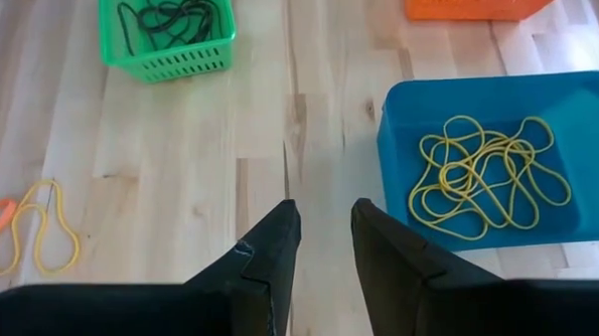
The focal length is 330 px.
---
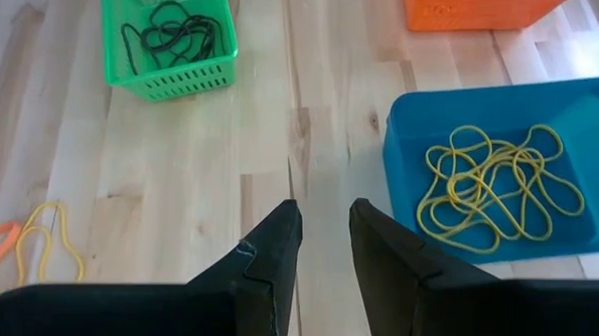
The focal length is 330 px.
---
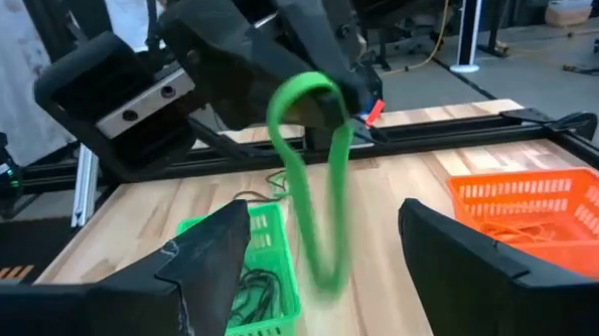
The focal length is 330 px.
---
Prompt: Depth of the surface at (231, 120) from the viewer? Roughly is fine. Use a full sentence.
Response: Seen from the camera, the surface at (231, 120) lies at a depth of 146 millimetres.

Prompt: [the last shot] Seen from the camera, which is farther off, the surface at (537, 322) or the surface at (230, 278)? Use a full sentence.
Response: When the surface at (537, 322) and the surface at (230, 278) are compared by camera distance, the farther is the surface at (230, 278).

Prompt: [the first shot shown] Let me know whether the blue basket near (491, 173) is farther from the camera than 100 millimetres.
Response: yep

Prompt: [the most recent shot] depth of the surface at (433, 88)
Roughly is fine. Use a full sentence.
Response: Along the camera's viewing axis, the surface at (433, 88) is 3242 millimetres out.

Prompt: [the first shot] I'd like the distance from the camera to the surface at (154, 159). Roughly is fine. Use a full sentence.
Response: The camera sees the surface at (154, 159) at a depth of 299 millimetres.

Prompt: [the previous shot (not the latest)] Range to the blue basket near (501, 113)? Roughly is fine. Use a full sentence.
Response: From the lens, the blue basket near (501, 113) is about 279 millimetres away.

